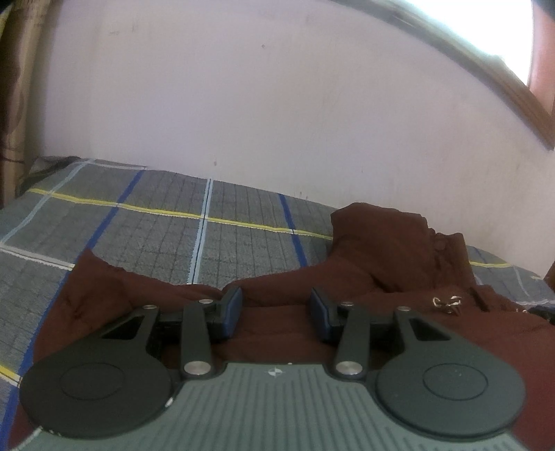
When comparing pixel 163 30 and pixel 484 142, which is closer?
pixel 163 30

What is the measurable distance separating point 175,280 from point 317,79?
0.320m

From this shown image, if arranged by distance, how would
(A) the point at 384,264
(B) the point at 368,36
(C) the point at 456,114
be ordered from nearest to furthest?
(A) the point at 384,264, (B) the point at 368,36, (C) the point at 456,114

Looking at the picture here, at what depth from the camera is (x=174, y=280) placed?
20.1 centimetres

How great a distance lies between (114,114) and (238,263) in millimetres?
319

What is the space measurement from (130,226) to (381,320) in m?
0.246

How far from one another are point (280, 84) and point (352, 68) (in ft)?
0.367

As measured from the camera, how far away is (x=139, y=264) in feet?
0.665

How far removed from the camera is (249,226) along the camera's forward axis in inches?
11.93

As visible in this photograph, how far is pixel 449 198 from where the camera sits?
1.348 ft

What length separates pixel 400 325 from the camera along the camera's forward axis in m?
0.079

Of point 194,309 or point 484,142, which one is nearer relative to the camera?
point 194,309

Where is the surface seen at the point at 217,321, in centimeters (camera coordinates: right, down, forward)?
(-2.2, 3.5, 9.6)

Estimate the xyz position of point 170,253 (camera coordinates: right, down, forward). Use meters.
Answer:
(-0.096, 0.018, 0.228)

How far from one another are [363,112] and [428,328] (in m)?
0.354

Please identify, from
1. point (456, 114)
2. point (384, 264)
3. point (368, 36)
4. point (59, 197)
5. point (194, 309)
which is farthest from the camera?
point (456, 114)

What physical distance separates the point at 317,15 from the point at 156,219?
352 mm

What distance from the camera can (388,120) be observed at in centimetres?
34.9

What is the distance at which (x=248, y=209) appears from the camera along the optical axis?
1.095ft

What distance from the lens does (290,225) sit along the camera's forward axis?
0.328 metres

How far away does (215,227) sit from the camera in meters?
0.282

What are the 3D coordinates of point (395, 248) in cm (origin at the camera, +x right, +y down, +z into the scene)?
(10.2, 1.2, 19.8)

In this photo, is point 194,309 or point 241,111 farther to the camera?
point 241,111
